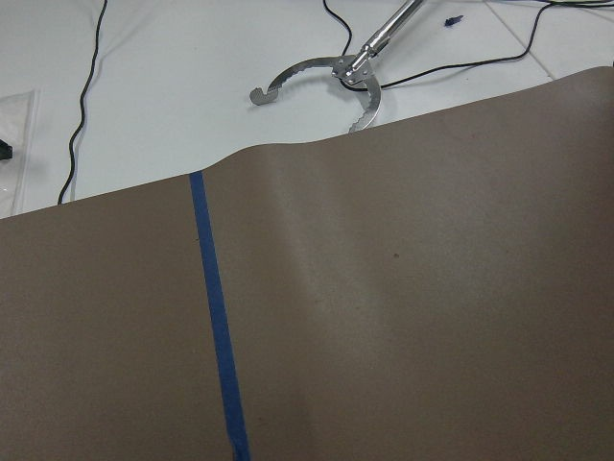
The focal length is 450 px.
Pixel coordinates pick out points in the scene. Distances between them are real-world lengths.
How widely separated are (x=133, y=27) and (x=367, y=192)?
20.30 inches

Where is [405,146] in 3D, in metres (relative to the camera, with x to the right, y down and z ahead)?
(0.075, -0.067, 0.344)

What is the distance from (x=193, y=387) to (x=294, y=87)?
39.8 centimetres

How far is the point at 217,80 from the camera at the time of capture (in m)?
0.569

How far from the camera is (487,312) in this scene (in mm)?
268

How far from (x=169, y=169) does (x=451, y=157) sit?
0.306 meters

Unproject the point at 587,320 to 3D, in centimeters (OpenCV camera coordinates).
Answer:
(16.4, 5.1, 26.1)

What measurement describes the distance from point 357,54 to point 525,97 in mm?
233

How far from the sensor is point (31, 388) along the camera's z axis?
26.6cm

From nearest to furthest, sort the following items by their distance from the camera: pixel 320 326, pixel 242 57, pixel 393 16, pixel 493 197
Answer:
pixel 320 326, pixel 493 197, pixel 393 16, pixel 242 57

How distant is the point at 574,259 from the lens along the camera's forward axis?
0.282 m

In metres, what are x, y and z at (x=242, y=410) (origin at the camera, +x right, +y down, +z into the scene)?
(-0.036, 0.099, 0.249)

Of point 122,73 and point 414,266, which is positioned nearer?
point 414,266

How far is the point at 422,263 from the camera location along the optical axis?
0.950 feet

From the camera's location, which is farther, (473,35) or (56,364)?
(473,35)

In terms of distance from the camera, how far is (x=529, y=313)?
266 millimetres

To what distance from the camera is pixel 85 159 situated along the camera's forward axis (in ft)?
1.678

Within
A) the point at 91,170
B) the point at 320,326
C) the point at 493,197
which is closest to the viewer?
the point at 320,326

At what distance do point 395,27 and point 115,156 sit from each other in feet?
1.214

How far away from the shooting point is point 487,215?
1.001ft

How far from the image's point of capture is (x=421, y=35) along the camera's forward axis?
588mm

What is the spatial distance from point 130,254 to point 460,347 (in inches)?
8.83

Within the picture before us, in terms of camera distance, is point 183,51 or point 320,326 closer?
point 320,326
